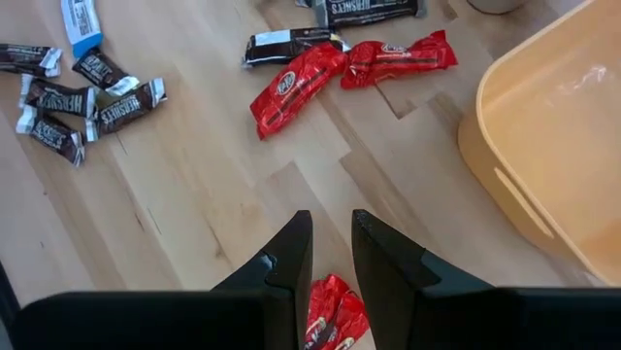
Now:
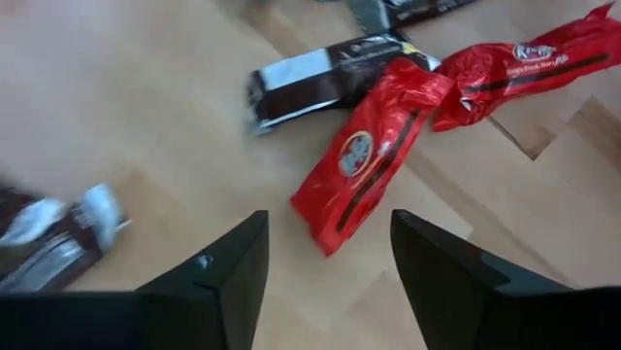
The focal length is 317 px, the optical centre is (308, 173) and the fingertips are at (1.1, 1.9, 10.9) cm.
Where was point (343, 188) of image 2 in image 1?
[276, 101]
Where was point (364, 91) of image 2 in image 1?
[300, 53]
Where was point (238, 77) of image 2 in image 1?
[245, 39]
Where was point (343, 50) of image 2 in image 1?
[299, 32]
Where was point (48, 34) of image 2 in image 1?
out of view
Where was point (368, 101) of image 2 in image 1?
[299, 57]
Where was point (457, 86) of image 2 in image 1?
[351, 60]
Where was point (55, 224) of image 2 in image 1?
[134, 90]
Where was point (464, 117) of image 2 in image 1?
[354, 80]
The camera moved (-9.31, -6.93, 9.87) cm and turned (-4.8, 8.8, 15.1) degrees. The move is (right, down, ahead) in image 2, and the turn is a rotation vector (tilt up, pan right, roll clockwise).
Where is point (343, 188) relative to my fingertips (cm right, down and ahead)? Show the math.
Same point in image 1: (276, 101)
Lens distortion: small
Without the rotation = (276, 101) rotated by (4.8, -8.8, -15.1) degrees = (202, 88)
Parallax in x = 202 − 343 = -141 px
Pixels from centre = 202 − 308 = -106 px
Depth = (focal length × move right − pixels from centre × move ahead) ÷ parallax = (317 × (-9.31) − (-106) × 9.87) ÷ (-141) = (-2951.27 − (-1046.22)) ÷ (-141) = -1905.05 ÷ (-141) = 13.5 cm
Right of the camera = (x − centre x) × depth ÷ focal length = (343 − 308) × 13.5 ÷ 317 = 1.5 cm
Down from the camera = (y − centre y) × depth ÷ focal length = (188 − 173) × 13.5 ÷ 317 = 0.6 cm
Offset = (right, down, depth) − fingertips = (1.5, 0.6, 13.5) − (1.1, 1.9, 10.9) = (0.4, -1.3, 2.6) cm
Between the fingers? no
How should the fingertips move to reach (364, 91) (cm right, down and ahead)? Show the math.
Same point in image 1: (300, 53)
Lens distortion: small
Without the rotation = (300, 53) rotated by (4.8, -8.8, -15.1) degrees = (213, 32)
Parallax in x = 213 − 364 = -151 px
Pixels from centre = 213 − 308 = -95 px
Depth = (focal length × move right − pixels from centre × move ahead) ÷ parallax = (317 × (-9.31) − (-95) × 9.87) ÷ (-151) = (-2951.27 − (-937.65)) ÷ (-151) = -2013.62 ÷ (-151) = 13.3 cm
Right of the camera = (x − centre x) × depth ÷ focal length = (364 − 308) × 13.3 ÷ 317 = 2.3 cm
Down from the camera = (y − centre y) × depth ÷ focal length = (91 − 173) × 13.3 ÷ 317 = -3.4 cm
Offset = (right, down, depth) − fingertips = (2.3, -3.4, 13.3) − (1.1, 1.9, 10.9) = (1.2, -5.3, 2.4) cm
Between the fingers? no
